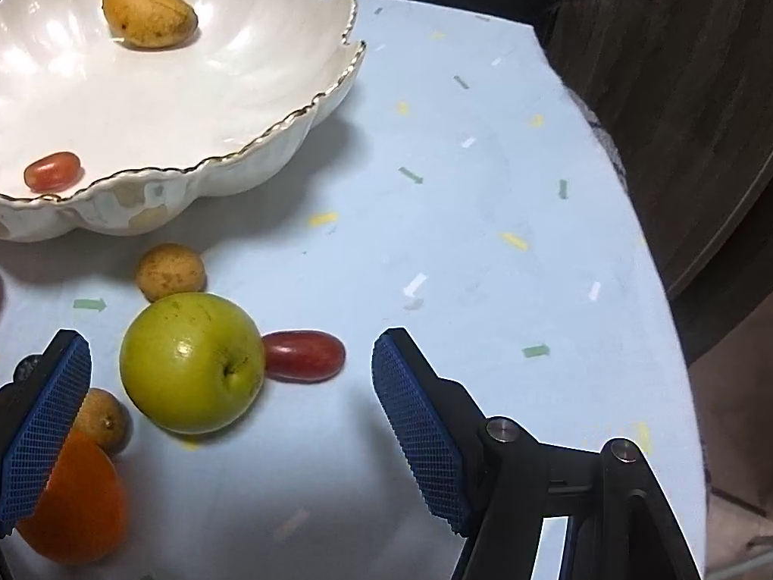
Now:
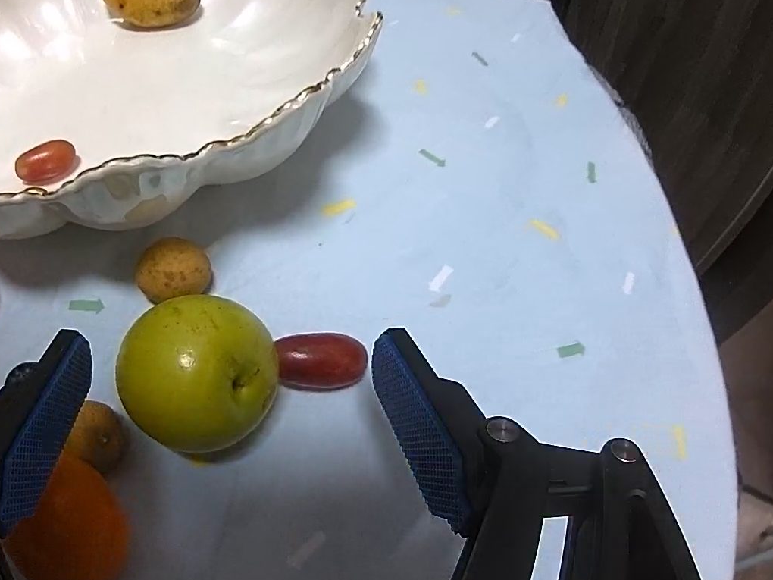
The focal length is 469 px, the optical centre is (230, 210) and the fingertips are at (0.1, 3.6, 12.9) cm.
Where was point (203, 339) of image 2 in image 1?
[198, 329]
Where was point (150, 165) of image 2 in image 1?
[155, 177]
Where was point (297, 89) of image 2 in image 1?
[285, 111]
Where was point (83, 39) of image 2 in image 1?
[86, 56]
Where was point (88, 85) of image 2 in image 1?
[91, 101]
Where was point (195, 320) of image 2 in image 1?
[191, 313]
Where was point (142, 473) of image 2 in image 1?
[141, 452]
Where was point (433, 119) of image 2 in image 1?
[413, 138]
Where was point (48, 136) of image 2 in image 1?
[55, 148]
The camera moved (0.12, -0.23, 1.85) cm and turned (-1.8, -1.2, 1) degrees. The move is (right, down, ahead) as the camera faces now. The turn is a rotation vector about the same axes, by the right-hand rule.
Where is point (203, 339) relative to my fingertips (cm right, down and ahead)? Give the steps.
Match in image 1: (198, 329)
Lens distortion: small
With the camera's turn undone = (198, 329) rotated by (1.8, 1.2, -1) degrees = (210, 314)
Disparity in y = 314 − 339 = -25 px
Pixels from centre = 314 − 210 = 104 px
Depth = (focal length × move down − pixels from centre × move ahead) ÷ disparity = (469 × (-0.23) − 104 × 1.85) ÷ (-25) = (-107.87 − 192.4) ÷ (-25) = -300.27 ÷ (-25) = 12.0 cm
Right of the camera = (x − centre x) × depth ÷ focal length = (203 − 230) × 12.0 ÷ 469 = -0.7 cm
Down from the camera = (y − centre y) × depth ÷ focal length = (339 − 210) × 12.0 ÷ 469 = 3.3 cm
From the fingertips = (right, down, depth) − fingertips = (-0.7, 3.3, 12.0) − (0.1, 3.6, 12.9) = (-0.8, -0.3, -0.9) cm
If I closed now, would that point be between the fingertips? yes
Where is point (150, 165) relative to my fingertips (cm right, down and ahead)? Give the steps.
Match in image 1: (155, 177)
Lens distortion: small
With the camera's turn undone = (155, 177) rotated by (1.8, 1.2, -1) degrees = (164, 164)
Disparity in x = 164 − 150 = 14 px
Pixels from centre = 164 − 230 = -66 px
Depth = (focal length × move right − pixels from centre × move ahead) ÷ disparity = (469 × 0.12 − (-66) × 1.85) ÷ 14 = (56.28 − (-122.1)) ÷ 14 = 178.38 ÷ 14 = 12.7 cm
Right of the camera = (x − centre x) × depth ÷ focal length = (150 − 230) × 12.7 ÷ 469 = -2.2 cm
Down from the camera = (y − centre y) × depth ÷ focal length = (165 − 210) × 12.7 ÷ 469 = -1.2 cm
From the fingertips = (right, down, depth) − fingertips = (-2.2, -1.2, 12.7) − (0.1, 3.6, 12.9) = (-2.3, -4.8, -0.2) cm
If I closed now, would that point be between the fingertips? no
